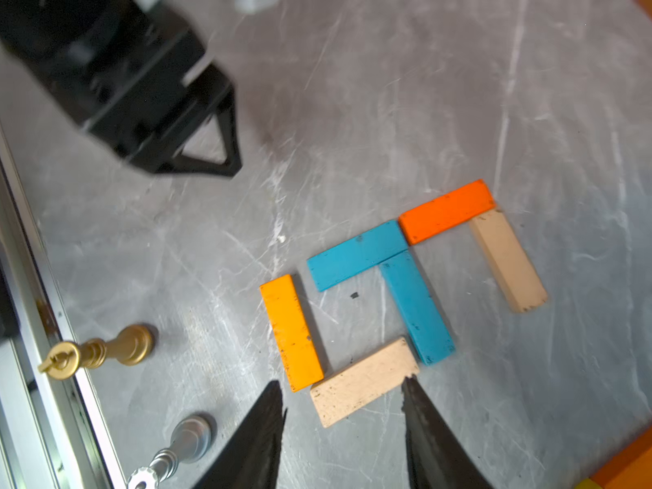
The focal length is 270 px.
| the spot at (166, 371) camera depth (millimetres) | 250 |
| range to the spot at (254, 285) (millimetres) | 261 |
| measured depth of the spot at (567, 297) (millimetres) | 244 |
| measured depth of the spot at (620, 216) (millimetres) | 256 |
